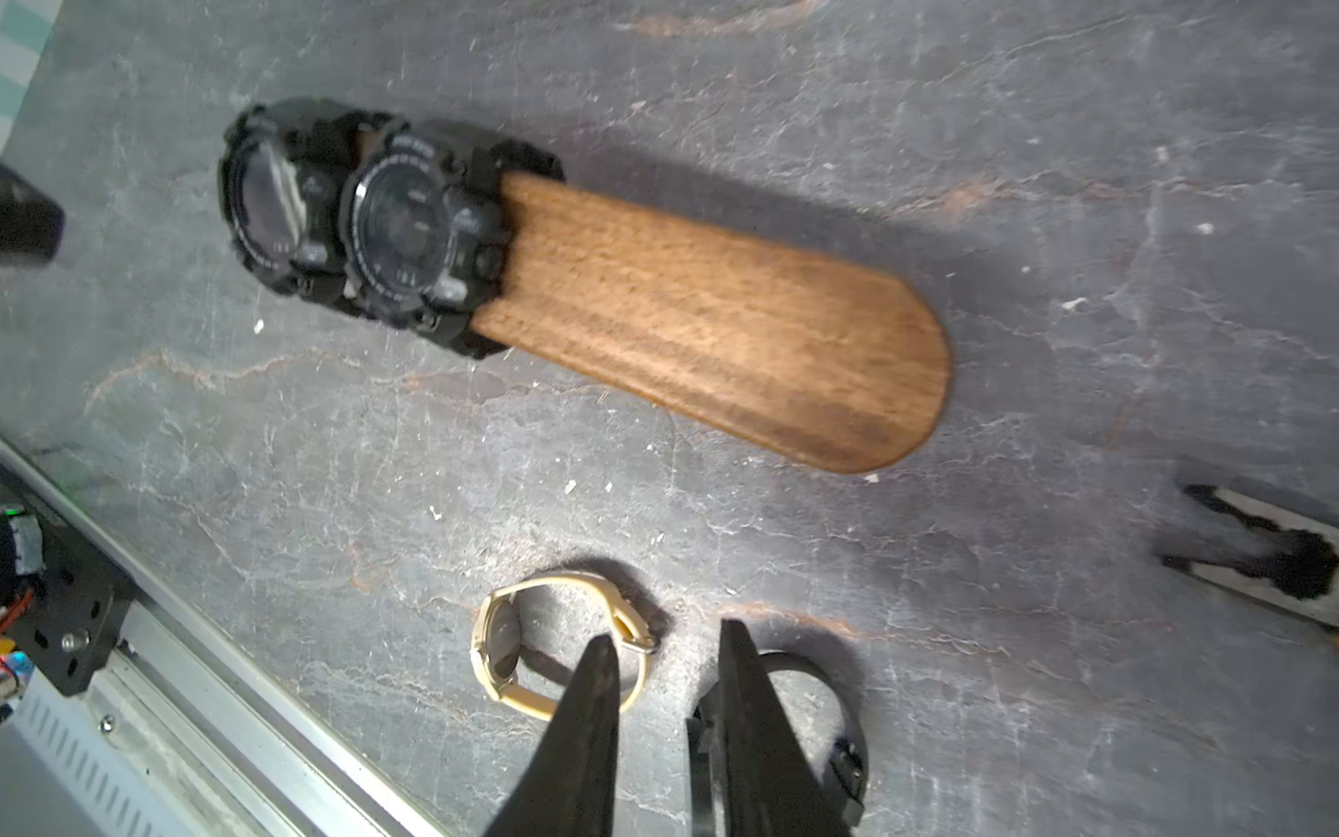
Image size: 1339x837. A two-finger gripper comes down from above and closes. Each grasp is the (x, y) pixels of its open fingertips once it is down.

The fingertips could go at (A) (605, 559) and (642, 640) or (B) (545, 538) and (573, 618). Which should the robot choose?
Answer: B

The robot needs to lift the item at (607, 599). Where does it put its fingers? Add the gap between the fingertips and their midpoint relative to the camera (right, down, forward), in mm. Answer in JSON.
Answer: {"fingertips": [[558, 541], [574, 611]], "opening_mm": 30, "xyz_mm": [-42, 72, 213]}

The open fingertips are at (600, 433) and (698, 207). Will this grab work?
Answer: Yes

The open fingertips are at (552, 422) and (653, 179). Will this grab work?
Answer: Yes

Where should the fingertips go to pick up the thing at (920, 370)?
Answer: [[553, 421], [675, 197]]

